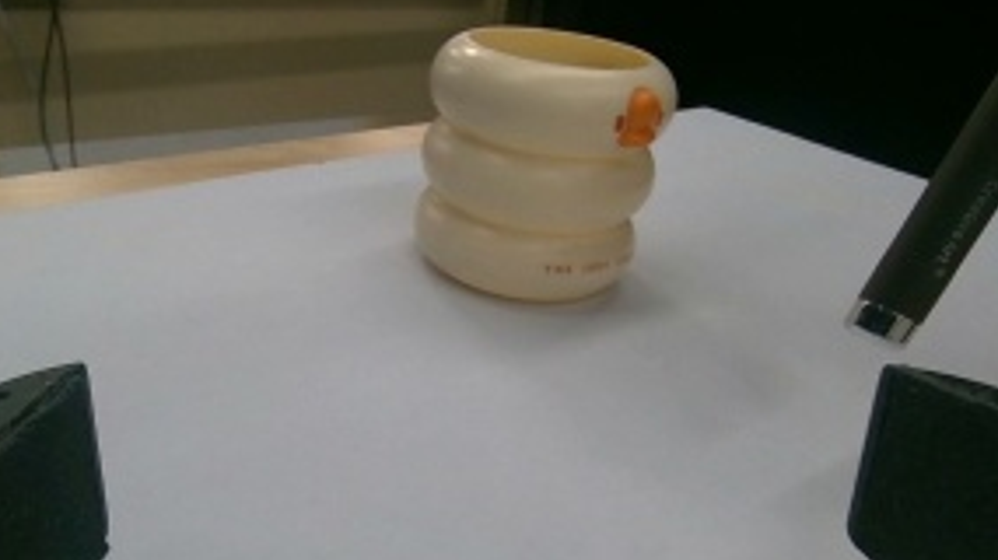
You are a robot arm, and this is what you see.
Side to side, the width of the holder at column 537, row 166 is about 3.8 inches.
